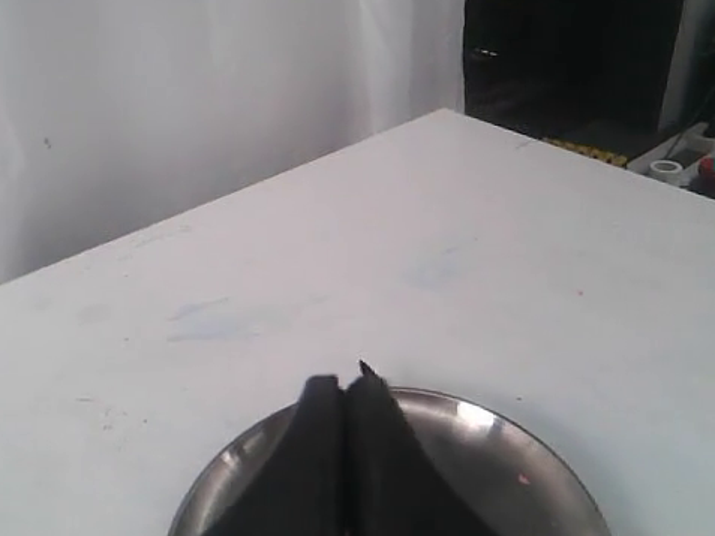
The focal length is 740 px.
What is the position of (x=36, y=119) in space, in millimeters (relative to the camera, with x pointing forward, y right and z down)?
(707, -312, -145)

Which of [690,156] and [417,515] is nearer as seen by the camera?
[417,515]

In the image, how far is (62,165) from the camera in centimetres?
74.2

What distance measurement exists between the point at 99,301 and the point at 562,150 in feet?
1.974

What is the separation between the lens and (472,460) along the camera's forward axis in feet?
1.658

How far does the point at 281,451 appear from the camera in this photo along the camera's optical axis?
0.092 m

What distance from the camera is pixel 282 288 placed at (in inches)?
27.35

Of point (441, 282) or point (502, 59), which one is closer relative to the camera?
point (441, 282)

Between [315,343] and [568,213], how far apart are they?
0.344 metres

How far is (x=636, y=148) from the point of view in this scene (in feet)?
8.202

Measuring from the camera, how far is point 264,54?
33.22 inches

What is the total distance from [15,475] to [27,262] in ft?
1.013

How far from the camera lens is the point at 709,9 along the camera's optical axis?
95.03 inches

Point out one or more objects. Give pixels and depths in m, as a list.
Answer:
- steel plate (564, 521): 0.458 m
- white table (459, 252): 0.741 m

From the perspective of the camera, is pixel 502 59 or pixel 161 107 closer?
pixel 161 107

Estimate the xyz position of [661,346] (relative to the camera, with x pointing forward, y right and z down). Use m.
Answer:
(0.609, 0.244, 0.063)

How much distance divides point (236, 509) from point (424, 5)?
974 millimetres

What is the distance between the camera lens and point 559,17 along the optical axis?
2.491m
